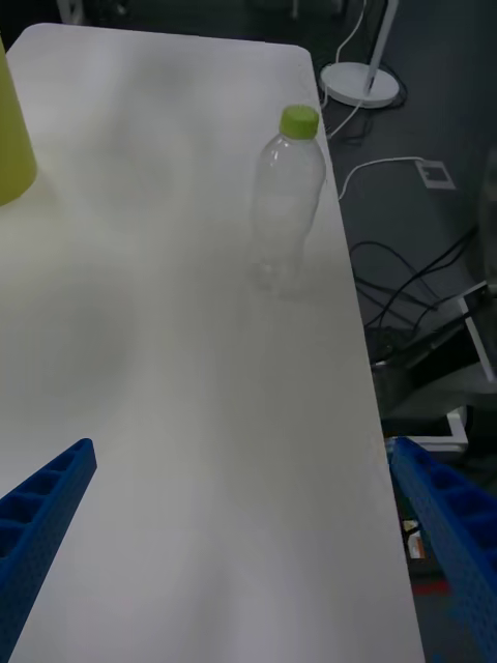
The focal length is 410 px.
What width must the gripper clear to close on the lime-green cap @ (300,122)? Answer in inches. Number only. 1.2
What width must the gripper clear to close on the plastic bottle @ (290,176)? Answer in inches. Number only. 2.4
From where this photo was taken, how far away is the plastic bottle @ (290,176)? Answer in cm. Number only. 35.6
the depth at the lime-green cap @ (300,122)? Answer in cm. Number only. 32.6
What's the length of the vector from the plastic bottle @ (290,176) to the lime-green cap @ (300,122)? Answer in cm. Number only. 4.5
